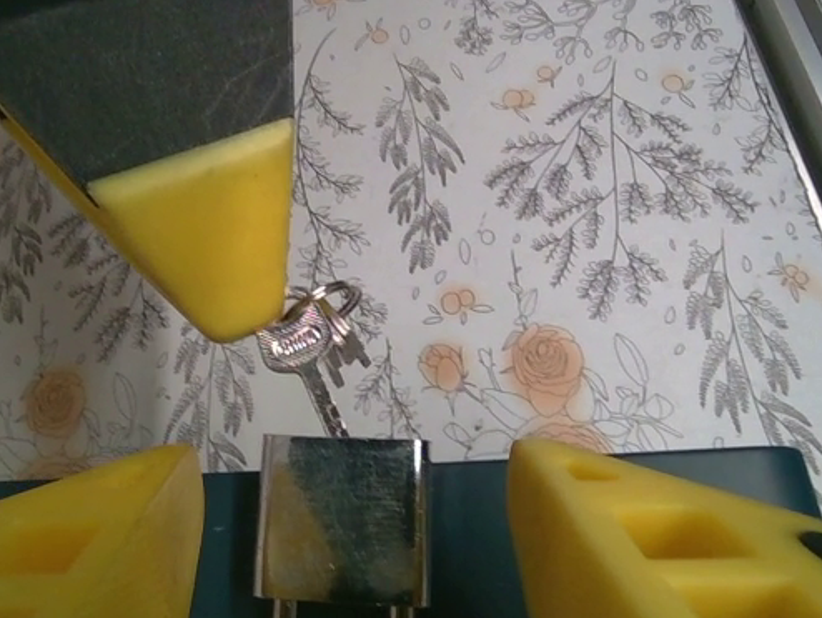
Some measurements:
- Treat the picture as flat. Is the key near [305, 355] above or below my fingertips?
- Above.
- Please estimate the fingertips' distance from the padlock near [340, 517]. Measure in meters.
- 0.013 meters.
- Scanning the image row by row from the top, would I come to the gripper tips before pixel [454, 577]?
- Yes.
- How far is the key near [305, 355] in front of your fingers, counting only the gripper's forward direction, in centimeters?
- 3.3 centimeters.
